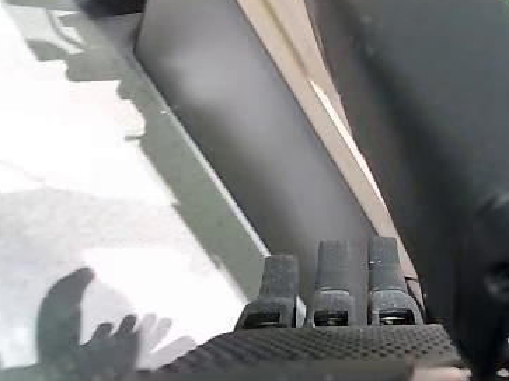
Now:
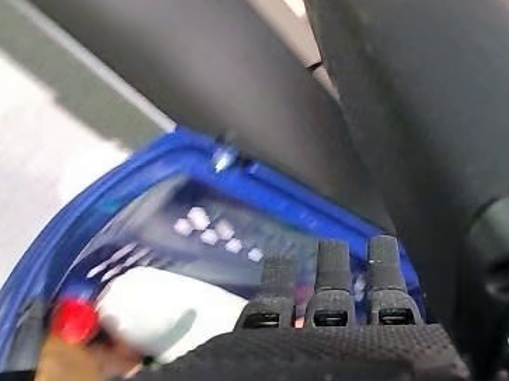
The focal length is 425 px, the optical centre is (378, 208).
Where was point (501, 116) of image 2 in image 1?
on the gripper
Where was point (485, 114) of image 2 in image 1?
on the gripper
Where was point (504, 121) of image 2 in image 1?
on the gripper
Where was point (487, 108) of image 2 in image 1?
on the gripper
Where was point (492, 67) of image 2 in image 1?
on the gripper
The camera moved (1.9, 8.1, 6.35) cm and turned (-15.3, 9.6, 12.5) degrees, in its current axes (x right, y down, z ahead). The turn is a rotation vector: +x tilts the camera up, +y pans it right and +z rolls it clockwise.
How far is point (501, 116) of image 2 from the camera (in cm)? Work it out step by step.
Match in image 1: it moves with the camera, so can't triangulate
Estimated depth ≈ 5.9 cm
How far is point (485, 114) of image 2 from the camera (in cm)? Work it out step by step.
Match in image 1: it moves with the camera, so can't triangulate
Estimated depth ≈ 6.0 cm
